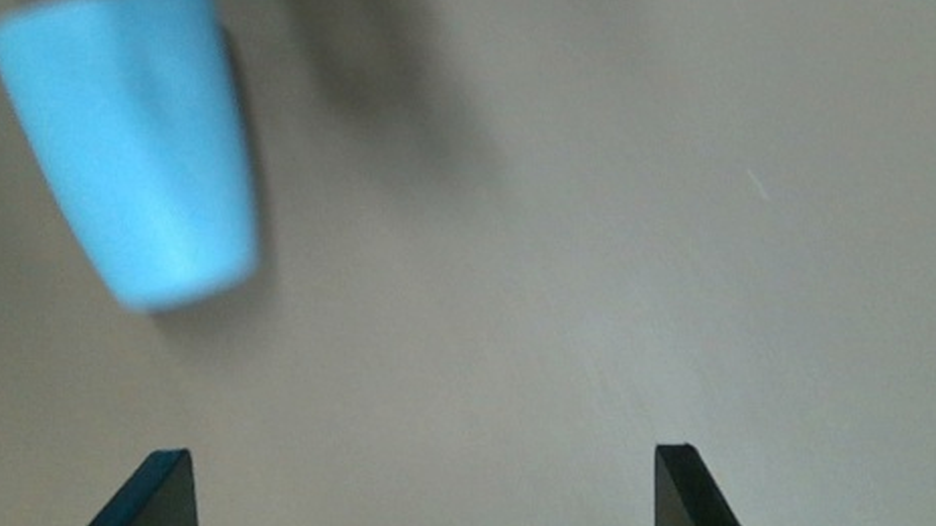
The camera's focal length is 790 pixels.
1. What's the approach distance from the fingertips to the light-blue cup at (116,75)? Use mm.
98 mm
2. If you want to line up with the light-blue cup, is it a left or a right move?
left
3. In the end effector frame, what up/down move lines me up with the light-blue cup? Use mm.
81 mm up
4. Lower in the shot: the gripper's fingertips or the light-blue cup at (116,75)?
the gripper's fingertips
